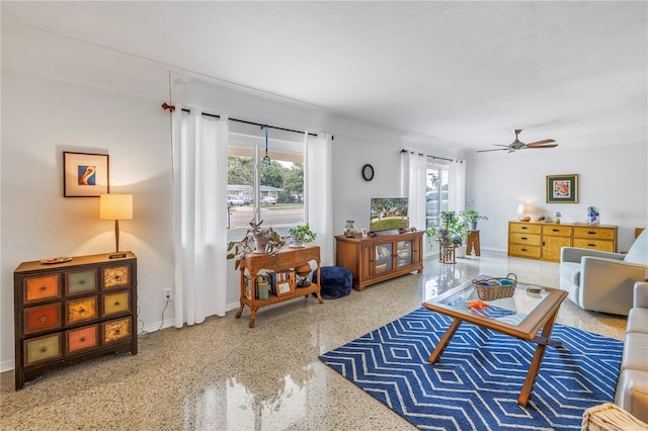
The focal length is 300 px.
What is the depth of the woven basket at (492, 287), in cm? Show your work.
Edge pixels: (473, 287), (517, 281)
True span ~ 34.8 cm
Apparent span = sqrt((517 - 473)**2 + (287 - 281)**2) = 44 px
Distance from the camera = focal length * true span / apparent span = 300 * 34.8 / 44 = 237.3 cm
